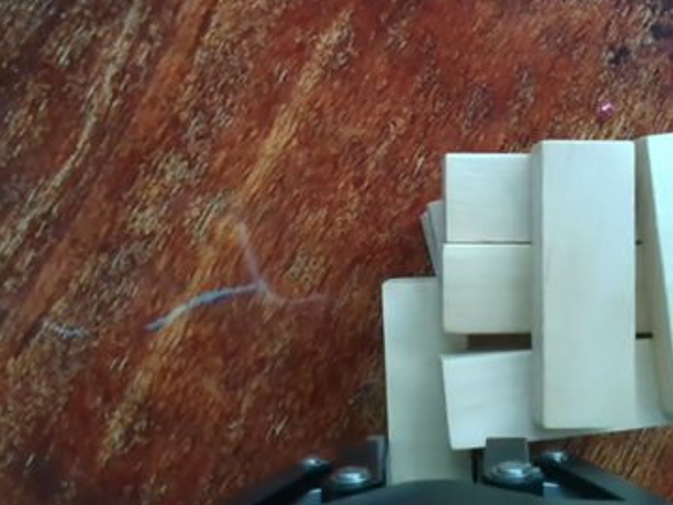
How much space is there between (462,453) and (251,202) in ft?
0.423

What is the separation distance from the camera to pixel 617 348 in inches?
8.54

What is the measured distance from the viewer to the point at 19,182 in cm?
32.4

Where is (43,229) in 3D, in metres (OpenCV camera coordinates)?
(-0.105, -0.009, 0.324)

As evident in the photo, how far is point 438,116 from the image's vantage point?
1.047 ft

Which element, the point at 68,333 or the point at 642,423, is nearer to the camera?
the point at 642,423

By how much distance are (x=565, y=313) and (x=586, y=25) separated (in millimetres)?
148

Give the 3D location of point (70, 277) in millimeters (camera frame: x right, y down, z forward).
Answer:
(-95, 9, 323)

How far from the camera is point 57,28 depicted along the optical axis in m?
0.324

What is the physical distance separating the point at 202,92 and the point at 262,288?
0.076m

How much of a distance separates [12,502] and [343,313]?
0.439 ft

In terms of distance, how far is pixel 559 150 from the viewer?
8.53 inches

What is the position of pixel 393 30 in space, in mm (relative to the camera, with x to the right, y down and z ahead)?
(22, -85, 320)

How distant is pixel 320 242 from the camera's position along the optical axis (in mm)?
321

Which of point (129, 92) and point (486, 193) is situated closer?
point (486, 193)

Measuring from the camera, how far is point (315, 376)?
32.1 cm

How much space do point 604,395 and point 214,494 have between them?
0.534 feet

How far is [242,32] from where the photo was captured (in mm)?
321

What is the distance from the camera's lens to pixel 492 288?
0.756 ft

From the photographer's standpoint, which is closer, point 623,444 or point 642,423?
point 642,423

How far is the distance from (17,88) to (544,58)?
19.6 centimetres
